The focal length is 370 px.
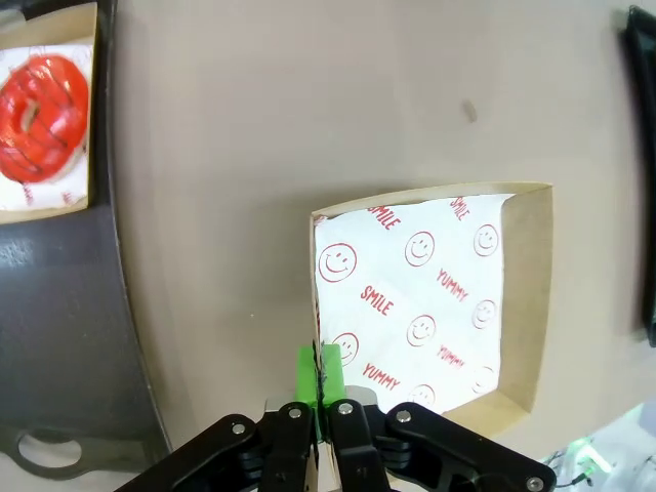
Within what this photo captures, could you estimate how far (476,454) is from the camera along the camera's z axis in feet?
0.249

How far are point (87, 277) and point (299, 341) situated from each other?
16.6 centimetres

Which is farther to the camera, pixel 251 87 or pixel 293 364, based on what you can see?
pixel 293 364

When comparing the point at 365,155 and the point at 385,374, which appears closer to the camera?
the point at 385,374

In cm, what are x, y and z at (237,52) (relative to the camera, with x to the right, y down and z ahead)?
(-6.3, -13.9, 22.9)

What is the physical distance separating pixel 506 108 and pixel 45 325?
1.345 feet

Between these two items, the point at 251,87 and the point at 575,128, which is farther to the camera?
the point at 575,128

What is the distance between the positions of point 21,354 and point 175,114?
0.242 meters

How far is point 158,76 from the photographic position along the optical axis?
224 mm

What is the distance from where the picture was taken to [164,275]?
24.5 centimetres

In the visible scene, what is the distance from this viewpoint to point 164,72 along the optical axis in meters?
0.224

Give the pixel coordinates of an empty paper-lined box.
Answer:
[412,297]

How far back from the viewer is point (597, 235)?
289 mm

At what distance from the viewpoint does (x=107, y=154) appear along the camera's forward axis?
22.2 cm

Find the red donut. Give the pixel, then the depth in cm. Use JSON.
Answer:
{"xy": [41, 97], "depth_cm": 17.4}

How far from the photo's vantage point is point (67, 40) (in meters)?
0.192

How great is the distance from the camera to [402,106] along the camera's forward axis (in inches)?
9.81

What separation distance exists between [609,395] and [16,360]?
24.30 inches

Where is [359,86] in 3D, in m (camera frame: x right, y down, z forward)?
(0.022, -0.116, 0.243)
